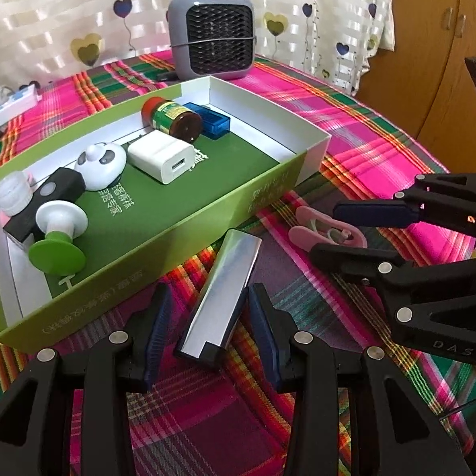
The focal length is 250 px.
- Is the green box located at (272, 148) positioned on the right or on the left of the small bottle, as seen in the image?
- right
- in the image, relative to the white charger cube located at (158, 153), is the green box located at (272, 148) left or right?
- right
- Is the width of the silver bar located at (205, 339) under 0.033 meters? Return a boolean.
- true
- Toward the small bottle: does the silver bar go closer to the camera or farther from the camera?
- farther
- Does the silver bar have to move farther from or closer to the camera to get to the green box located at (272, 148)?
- farther
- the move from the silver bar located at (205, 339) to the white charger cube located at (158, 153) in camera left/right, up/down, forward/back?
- left: 0.032 meters; up: 0.100 meters; forward: 0.057 meters
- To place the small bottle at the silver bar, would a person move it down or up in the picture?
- down
